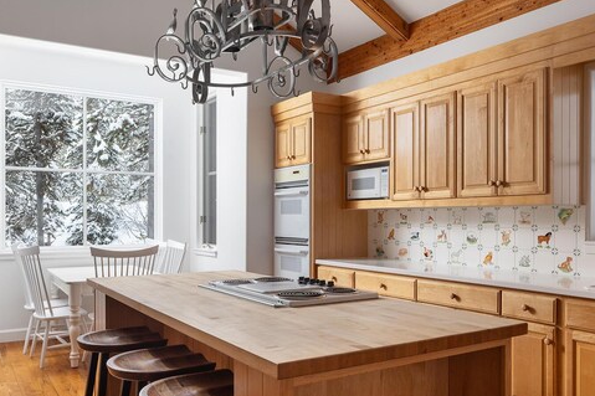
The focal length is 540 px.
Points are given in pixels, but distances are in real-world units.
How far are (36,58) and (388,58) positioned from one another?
3.47 metres

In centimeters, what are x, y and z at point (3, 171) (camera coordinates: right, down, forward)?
(-285, -25, 527)

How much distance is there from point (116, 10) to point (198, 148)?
2.07 meters

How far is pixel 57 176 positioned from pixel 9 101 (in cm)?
86

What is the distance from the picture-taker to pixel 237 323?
177cm

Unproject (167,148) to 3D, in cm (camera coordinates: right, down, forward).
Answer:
(-147, -56, 614)

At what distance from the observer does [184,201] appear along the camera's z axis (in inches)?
245

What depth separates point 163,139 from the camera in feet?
20.1

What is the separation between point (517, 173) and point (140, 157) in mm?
4207

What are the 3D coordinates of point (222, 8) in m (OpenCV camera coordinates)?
(-0.31, -0.78, 2.23)

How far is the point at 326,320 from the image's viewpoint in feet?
5.95

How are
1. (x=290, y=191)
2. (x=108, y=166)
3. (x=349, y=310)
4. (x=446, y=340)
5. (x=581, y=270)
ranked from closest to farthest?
(x=446, y=340)
(x=349, y=310)
(x=581, y=270)
(x=290, y=191)
(x=108, y=166)

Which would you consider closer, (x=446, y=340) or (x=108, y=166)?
(x=446, y=340)

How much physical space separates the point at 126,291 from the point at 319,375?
4.74 ft

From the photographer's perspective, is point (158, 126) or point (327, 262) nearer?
point (327, 262)

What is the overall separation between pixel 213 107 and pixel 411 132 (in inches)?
109

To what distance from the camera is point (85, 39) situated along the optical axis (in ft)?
13.9

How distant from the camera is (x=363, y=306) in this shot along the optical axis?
2125mm

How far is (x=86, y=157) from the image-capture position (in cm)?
576

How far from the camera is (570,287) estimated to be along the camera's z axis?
2709mm

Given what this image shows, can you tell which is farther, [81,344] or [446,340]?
[81,344]

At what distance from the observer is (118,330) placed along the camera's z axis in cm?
274

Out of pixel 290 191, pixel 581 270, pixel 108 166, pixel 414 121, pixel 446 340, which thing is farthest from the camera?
pixel 108 166
